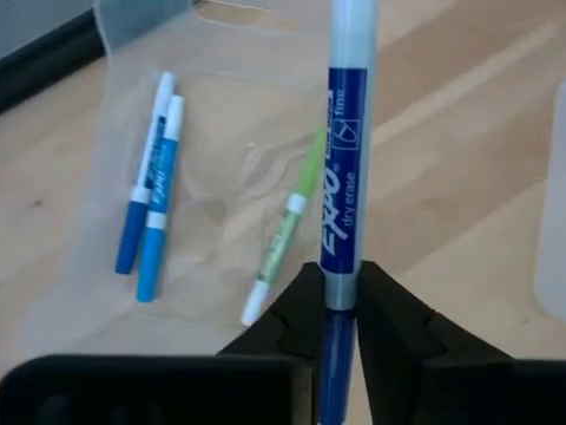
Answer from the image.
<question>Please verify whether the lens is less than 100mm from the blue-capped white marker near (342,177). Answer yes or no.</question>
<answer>Yes.</answer>
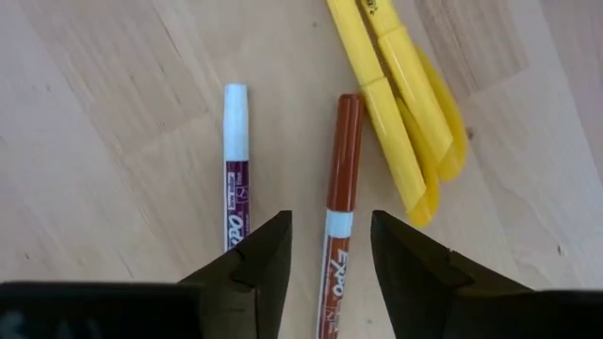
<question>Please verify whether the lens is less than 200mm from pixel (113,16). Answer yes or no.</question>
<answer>Yes.</answer>
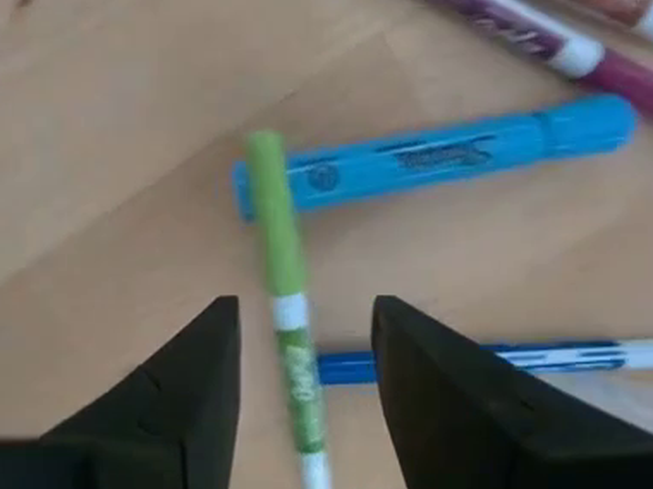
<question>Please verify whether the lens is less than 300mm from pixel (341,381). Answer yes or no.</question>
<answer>Yes.</answer>
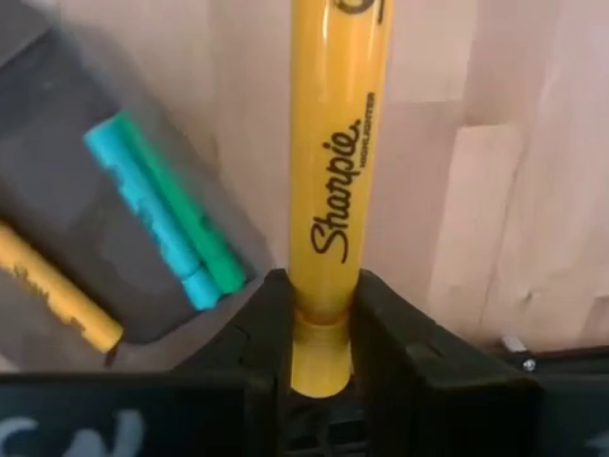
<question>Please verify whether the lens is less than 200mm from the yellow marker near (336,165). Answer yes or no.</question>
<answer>Yes.</answer>
